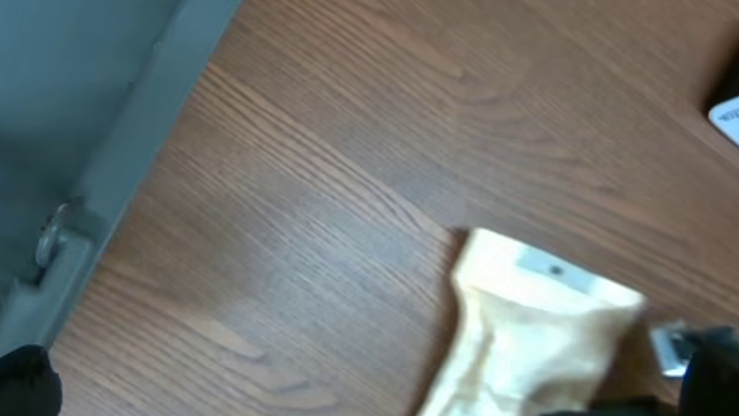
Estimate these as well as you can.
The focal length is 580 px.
A string stretched from pixel (247, 354) to pixel (440, 366) would measure 6 in.
From where the picture was taken, pixel (440, 366) is about 19 in away.
A string stretched from pixel (684, 163) to pixel (347, 291) would measure 13 in.
Depth-wise, of pixel (347, 291) and pixel (684, 163), the nearer is pixel (347, 291).
The z-distance from the camera to pixel (609, 234) is 21 in.
The depth of pixel (247, 354) is 17 in.
